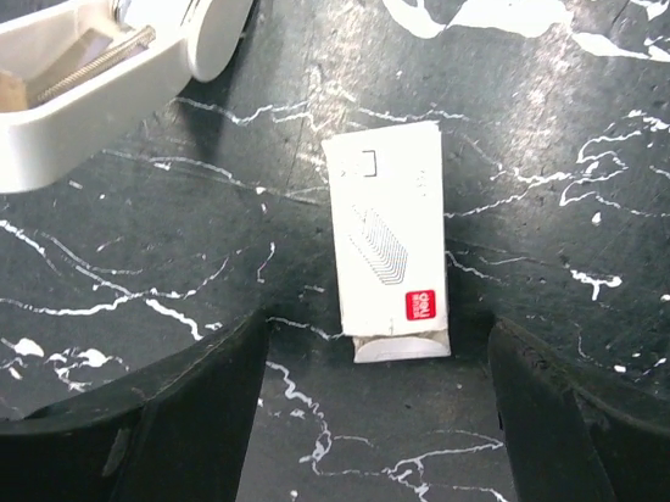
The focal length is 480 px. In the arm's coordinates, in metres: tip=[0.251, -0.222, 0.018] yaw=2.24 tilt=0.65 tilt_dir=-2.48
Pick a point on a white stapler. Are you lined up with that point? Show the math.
White stapler: pixel (90, 63)
Where the gripper would land if lowered vertically: (374, 329)
Offset right in the image: about -0.060 m
Offset up in the image: about 0.071 m
Image right, in the arm's axes = (cos(yaw), sin(yaw)) = (cos(2.24), sin(2.24)) = (-0.620, 0.784)
Image up, in the arm's axes = (-sin(yaw), cos(yaw)) = (-0.784, -0.620)
Move = offset right * image right + offset up * image up = -0.060 * (-0.620, 0.784) + 0.071 * (-0.784, -0.620) = (-0.018, -0.091) m
Goal = tip + move = (0.251, -0.222) + (-0.018, -0.091) = (0.233, -0.313) m
Distance to move = sqrt((-0.018)^2 + (-0.091)^2) = 0.093 m
Lined up (within 0.02 m)? 0.093 >= 0.02, so no
